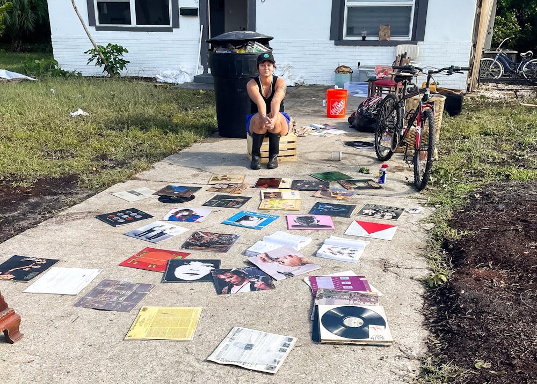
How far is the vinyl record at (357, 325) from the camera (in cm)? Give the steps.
Edge pixels: (320, 322), (386, 322)
True span ~ 36.3 cm
Apparent span = 386 - 320 = 66 px
Focal length ~ 470 px
Depth = focal length * true span / apparent span = 470 * 36.3 / 66 = 258.5 cm
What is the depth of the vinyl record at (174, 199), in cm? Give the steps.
Edge pixels: (157, 199), (194, 198)
True span ~ 35.3 cm
Apparent span = sqrt((194 - 157)**2 + (199 - 198)**2) = 37 px
Depth = focal length * true span / apparent span = 470 * 35.3 / 37 = 448.4 cm
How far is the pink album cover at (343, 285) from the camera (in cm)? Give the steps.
Edge pixels: (310, 286), (367, 281)
True span ~ 36.6 cm
Apparent span = sqrt((367 - 310)**2 + (286 - 281)**2) = 57 px
Depth = focal length * true span / apparent span = 470 * 36.6 / 57 = 301.8 cm
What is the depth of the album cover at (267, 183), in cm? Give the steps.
Edge pixels: (255, 182), (280, 183)
True span ~ 26.0 cm
Apparent span = sqrt((280 - 255)**2 + (183 - 182)**2) = 25 px
Depth = focal length * true span / apparent span = 470 * 26.0 / 25 = 488.8 cm
